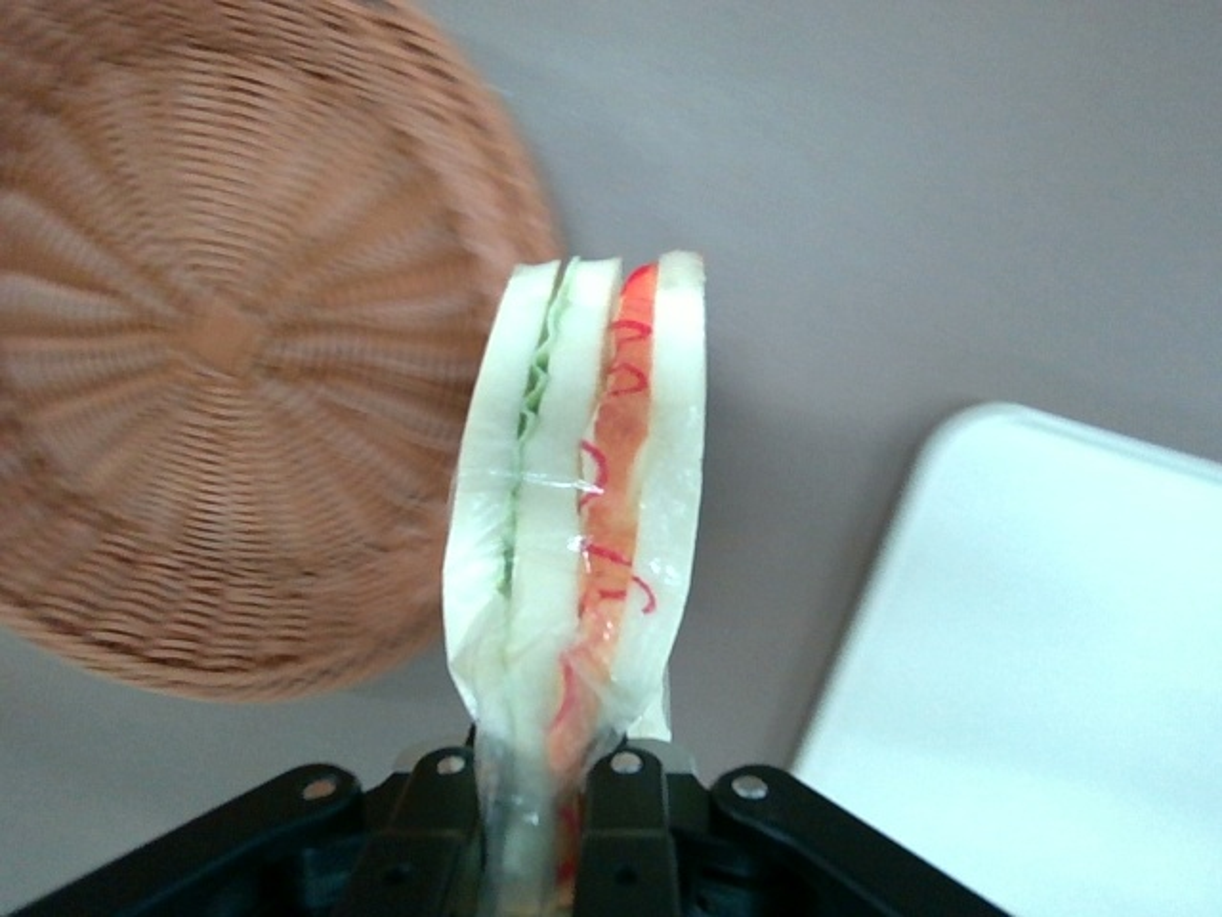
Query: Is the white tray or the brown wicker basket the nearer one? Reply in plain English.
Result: It looks like the brown wicker basket is nearer.
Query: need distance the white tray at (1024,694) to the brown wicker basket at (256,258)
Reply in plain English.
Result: 39.5 centimeters
